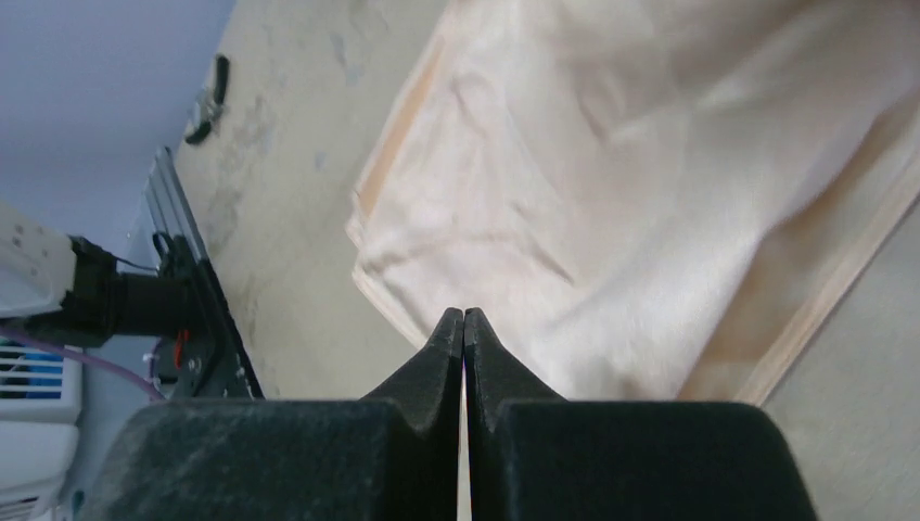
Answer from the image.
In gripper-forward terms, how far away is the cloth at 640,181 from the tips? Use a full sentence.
Ignoring sideways offset, the cloth at 640,181 is ahead of the fingertips along the approach axis by 0.07 m.
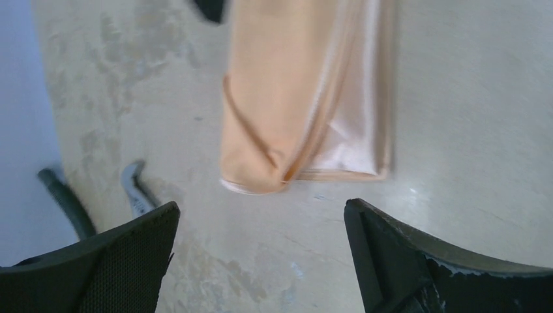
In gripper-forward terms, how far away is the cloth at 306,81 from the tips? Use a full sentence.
Ignoring sideways offset, the cloth at 306,81 is ahead of the fingertips along the approach axis by 0.13 m.
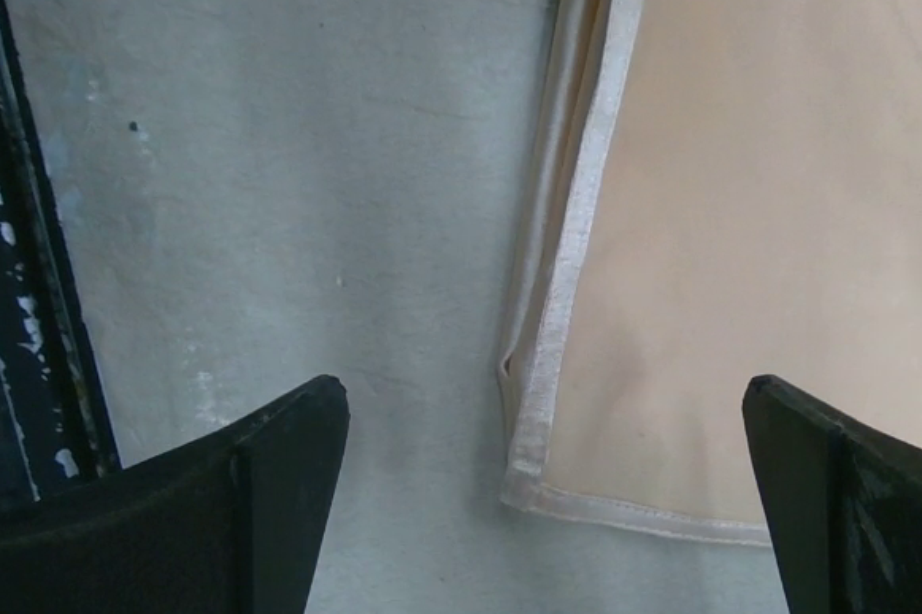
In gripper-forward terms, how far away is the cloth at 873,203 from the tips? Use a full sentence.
Ignoring sideways offset, the cloth at 873,203 is ahead of the fingertips along the approach axis by 0.08 m.
